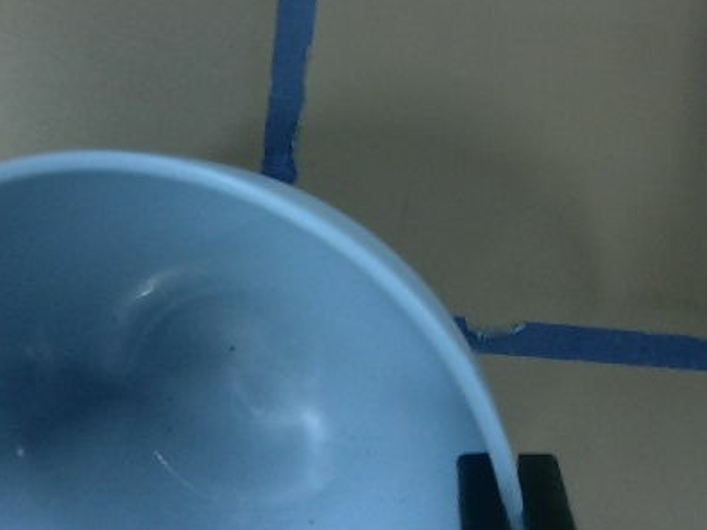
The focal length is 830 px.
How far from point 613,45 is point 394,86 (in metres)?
0.062

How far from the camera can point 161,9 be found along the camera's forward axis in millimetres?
217

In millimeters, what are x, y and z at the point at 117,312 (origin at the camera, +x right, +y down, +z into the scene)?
(-53, 10, 196)

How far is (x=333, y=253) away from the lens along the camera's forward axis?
19.0cm

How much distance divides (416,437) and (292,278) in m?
0.046

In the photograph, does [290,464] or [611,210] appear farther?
[611,210]

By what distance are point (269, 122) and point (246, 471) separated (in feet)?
0.289

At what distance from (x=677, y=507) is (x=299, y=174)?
14.4cm

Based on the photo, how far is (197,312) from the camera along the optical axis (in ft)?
0.657

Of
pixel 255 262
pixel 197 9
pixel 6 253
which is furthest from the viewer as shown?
pixel 197 9

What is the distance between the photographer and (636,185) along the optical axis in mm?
225

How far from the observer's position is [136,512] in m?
0.200

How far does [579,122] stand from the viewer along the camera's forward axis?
0.730ft

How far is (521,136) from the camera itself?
8.77 inches

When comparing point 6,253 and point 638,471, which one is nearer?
point 6,253

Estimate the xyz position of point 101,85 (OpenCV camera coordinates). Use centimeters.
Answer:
(-6.5, -4.7, 21.9)

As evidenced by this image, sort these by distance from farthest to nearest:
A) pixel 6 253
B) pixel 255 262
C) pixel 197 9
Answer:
pixel 197 9
pixel 255 262
pixel 6 253

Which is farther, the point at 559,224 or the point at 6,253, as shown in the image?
the point at 559,224

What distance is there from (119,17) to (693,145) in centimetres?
15.9

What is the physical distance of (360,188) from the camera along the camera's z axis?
0.734ft

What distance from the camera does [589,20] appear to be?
0.219 metres

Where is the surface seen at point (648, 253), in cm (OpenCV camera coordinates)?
(8.3, -0.3, 22.8)

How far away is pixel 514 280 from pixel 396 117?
0.056 meters
